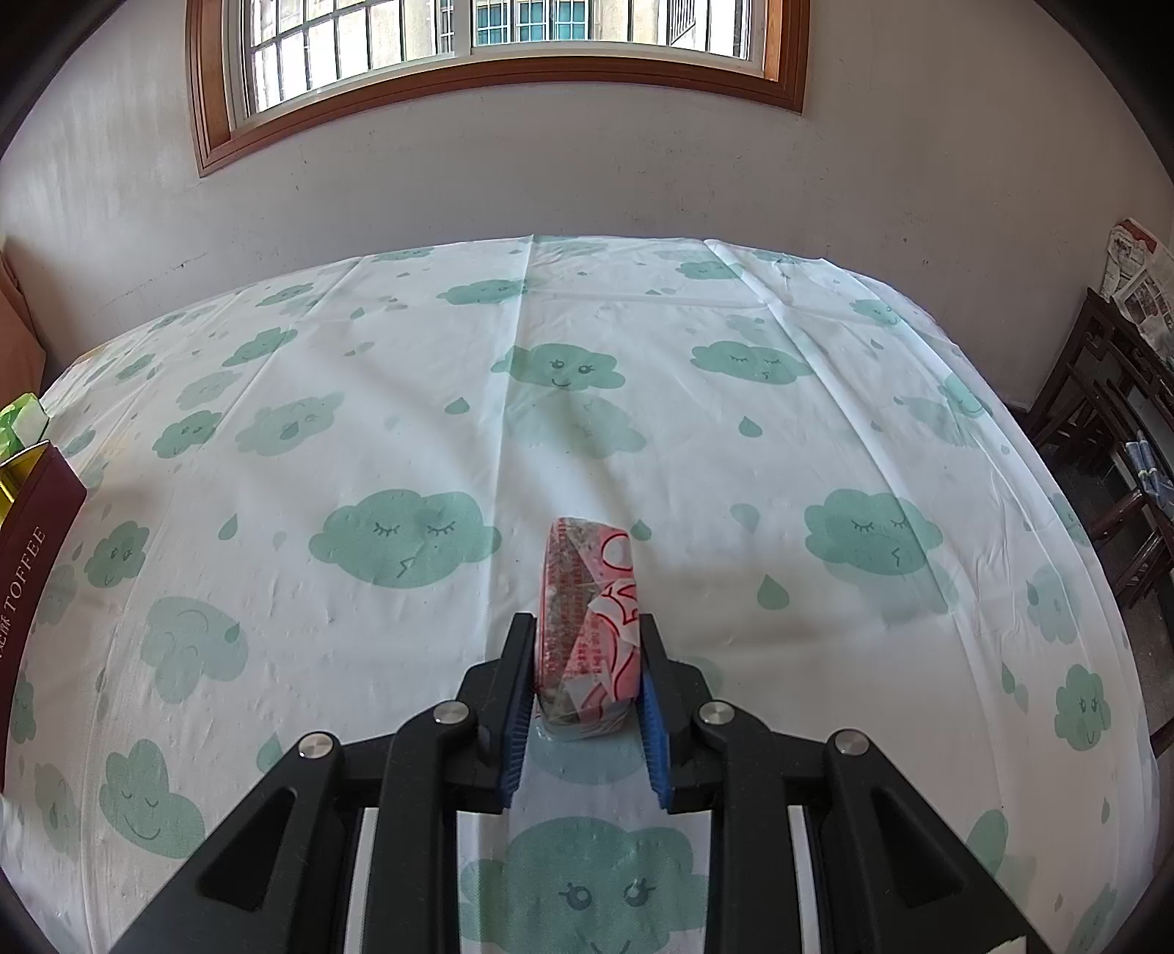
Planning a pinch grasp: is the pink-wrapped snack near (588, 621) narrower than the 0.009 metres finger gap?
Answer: nope
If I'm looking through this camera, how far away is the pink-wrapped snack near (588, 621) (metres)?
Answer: about 0.100 metres
